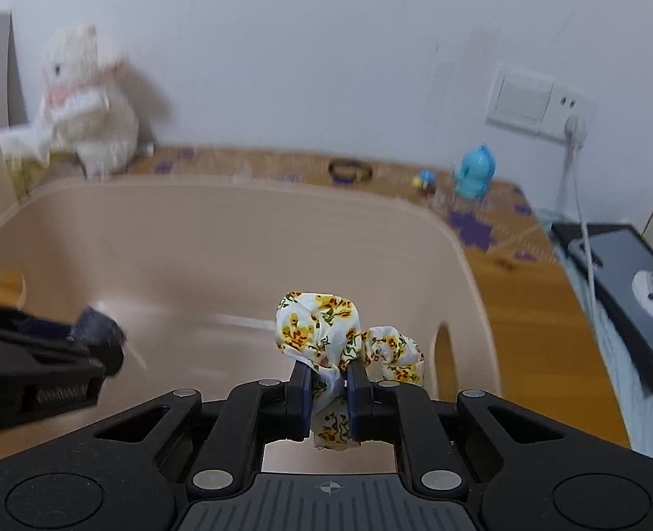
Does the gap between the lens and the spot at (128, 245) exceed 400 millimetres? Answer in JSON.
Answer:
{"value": false}
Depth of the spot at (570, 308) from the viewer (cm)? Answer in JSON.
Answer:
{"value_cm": 33.5}
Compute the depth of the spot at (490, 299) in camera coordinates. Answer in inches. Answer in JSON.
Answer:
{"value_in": 13.3}
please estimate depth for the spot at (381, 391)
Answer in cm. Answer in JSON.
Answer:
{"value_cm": 9.8}
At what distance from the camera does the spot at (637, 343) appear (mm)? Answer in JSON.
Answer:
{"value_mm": 365}
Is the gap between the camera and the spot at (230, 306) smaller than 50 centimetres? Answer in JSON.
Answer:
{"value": true}
